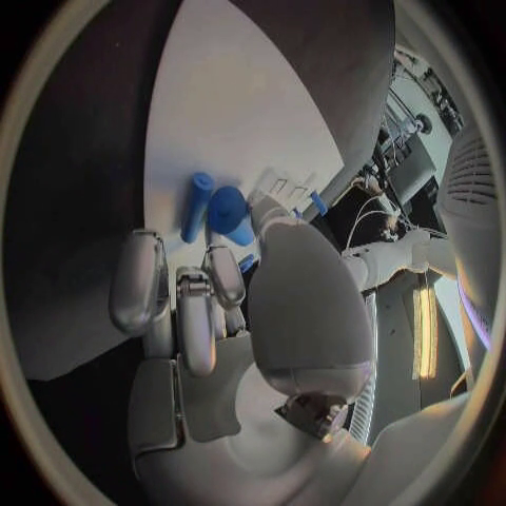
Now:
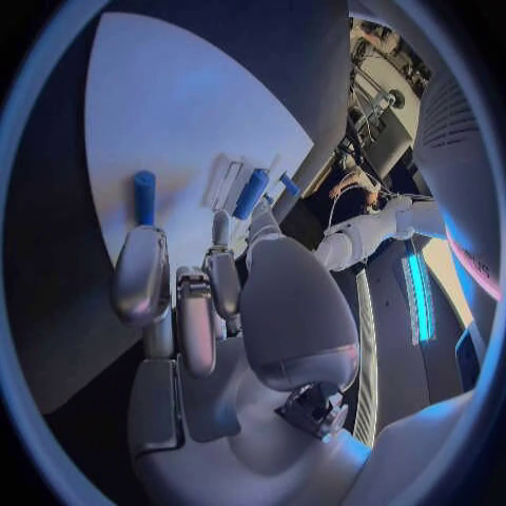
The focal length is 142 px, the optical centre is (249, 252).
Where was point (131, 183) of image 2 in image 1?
[187, 184]
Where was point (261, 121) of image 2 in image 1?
[308, 142]
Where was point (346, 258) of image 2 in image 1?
[361, 282]
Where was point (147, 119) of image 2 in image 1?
[214, 122]
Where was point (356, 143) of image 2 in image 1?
[381, 166]
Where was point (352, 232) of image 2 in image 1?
[369, 257]
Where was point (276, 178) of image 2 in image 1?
[308, 195]
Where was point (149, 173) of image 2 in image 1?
[206, 175]
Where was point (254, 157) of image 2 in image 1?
[295, 174]
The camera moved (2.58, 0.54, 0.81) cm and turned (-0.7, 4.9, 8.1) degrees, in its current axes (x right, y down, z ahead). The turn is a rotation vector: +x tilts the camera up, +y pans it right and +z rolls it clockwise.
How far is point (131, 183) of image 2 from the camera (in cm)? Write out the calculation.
In image 1: (187, 184)
Lens distortion: too large to triangulate
Depth ~ 7.2 cm
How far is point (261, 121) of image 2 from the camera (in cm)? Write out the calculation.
In image 1: (308, 142)
Lens distortion: too large to triangulate
Depth ~ 12.7 cm
